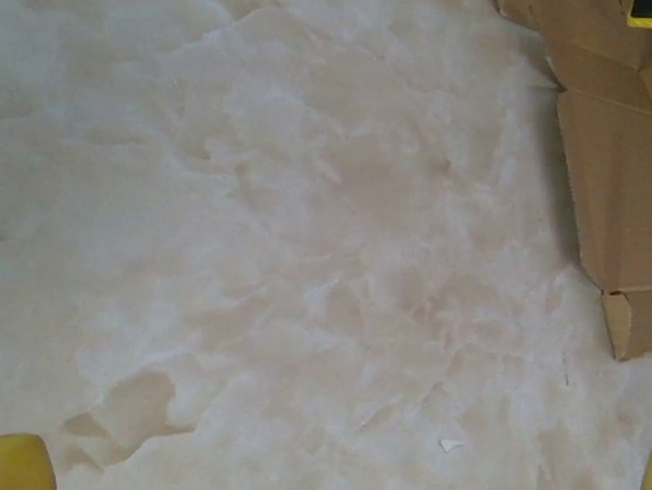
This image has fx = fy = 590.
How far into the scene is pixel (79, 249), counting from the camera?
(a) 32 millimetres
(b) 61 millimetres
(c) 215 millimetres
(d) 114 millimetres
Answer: (c)
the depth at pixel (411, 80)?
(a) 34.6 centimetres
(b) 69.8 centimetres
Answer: (a)
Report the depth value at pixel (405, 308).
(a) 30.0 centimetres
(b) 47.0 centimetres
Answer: (a)
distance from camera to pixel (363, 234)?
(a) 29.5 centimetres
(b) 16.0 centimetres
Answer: (a)
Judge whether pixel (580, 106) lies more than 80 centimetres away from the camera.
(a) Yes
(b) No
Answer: (b)
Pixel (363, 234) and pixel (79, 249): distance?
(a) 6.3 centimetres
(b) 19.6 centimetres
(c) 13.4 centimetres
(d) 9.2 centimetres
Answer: (c)
